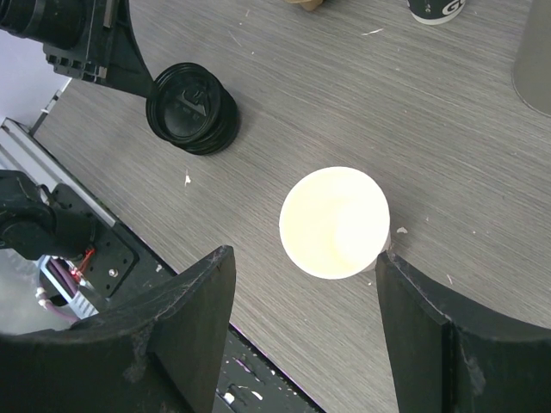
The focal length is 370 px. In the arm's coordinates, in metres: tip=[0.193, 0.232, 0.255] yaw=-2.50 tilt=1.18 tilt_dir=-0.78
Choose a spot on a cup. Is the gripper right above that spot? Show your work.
Cup: pixel (336, 222)
Where the gripper would land: (389, 293)
Error right in the image: about -0.037 m
Error up in the image: about 0.061 m
Image right, in the arm's axes = (cos(yaw), sin(yaw)) = (cos(-2.50), sin(-2.50)) = (-0.801, -0.598)
Image up, in the arm's axes = (-sin(yaw), cos(yaw)) = (0.598, -0.801)
Move = error right * image right + error up * image up = -0.037 * (-0.801, -0.598) + 0.061 * (0.598, -0.801) = (0.066, -0.027) m
Target = tip + move = (0.193, 0.232) + (0.066, -0.027) = (0.259, 0.205) m
Distance to move = sqrt(0.066^2 + (-0.027)^2) = 0.071 m
Lined up (within 0.02 m)? 0.071 >= 0.02, so no
